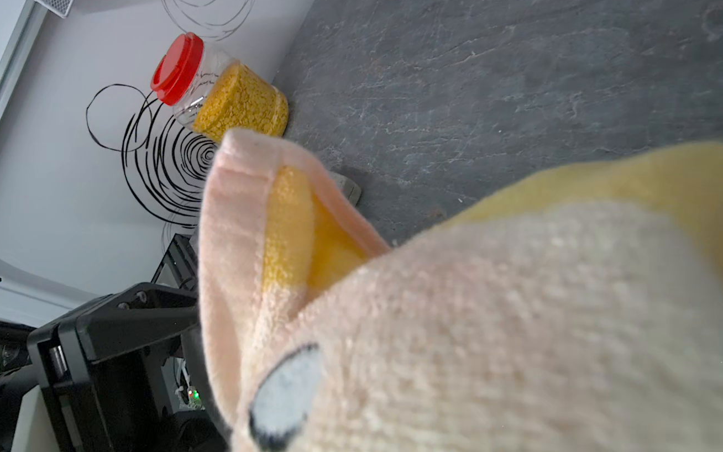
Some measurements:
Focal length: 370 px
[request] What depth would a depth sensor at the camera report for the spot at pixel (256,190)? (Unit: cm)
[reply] 8.8cm
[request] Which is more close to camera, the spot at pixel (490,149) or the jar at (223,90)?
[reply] The spot at pixel (490,149)
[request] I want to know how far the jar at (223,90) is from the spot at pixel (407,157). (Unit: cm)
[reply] 31.4cm
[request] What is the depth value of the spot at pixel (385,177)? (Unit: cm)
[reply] 46.7cm
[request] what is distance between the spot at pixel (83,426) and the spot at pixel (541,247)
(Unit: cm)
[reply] 20.3cm
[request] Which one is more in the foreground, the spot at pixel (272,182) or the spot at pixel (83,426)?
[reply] The spot at pixel (272,182)
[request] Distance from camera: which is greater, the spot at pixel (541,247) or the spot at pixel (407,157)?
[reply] The spot at pixel (407,157)
